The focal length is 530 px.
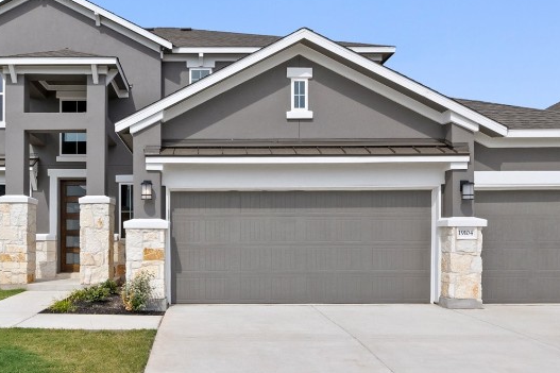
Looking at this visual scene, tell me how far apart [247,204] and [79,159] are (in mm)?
6456

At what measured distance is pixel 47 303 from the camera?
9938 mm

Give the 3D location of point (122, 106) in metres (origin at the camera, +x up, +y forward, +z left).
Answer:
(2.33, 15.44, 4.70)

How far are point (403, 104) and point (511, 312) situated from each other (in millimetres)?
4695

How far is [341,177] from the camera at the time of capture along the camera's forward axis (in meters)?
11.1

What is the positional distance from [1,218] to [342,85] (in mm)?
8609

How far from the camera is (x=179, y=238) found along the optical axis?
421 inches

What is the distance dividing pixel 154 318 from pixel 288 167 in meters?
4.06

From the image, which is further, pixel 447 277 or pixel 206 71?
pixel 206 71

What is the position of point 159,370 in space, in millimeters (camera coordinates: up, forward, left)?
(-2126, 5783, 1398)

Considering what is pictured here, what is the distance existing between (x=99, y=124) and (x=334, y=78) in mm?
5685

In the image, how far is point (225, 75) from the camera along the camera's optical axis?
434 inches

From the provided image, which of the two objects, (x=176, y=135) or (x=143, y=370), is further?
(x=176, y=135)

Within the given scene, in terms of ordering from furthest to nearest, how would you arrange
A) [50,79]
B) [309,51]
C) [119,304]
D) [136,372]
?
[50,79] → [309,51] → [119,304] → [136,372]

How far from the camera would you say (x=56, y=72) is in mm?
12804

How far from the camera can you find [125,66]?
1561 cm

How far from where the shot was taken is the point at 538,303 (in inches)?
462

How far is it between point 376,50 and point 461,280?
9048 millimetres

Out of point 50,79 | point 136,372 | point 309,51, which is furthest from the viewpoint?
point 50,79

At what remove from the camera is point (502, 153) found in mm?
11958

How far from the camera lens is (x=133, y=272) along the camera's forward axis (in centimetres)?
985

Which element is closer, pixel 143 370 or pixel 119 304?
pixel 143 370

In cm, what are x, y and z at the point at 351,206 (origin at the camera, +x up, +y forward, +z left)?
(-46, 1128, -140)
